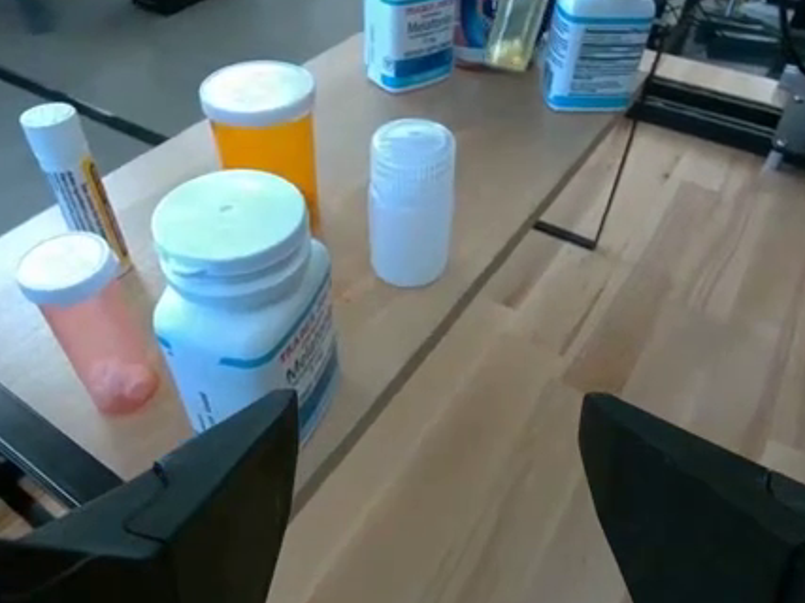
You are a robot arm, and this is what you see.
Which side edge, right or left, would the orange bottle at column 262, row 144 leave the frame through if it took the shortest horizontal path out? Left.
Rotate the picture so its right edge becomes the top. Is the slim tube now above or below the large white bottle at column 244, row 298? Below.
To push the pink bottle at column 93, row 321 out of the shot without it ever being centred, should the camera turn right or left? Right.
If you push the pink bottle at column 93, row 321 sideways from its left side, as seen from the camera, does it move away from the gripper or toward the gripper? Toward the gripper.
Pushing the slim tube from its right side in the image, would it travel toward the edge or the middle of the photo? The edge.
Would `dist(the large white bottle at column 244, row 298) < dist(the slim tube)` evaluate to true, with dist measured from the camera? Yes.
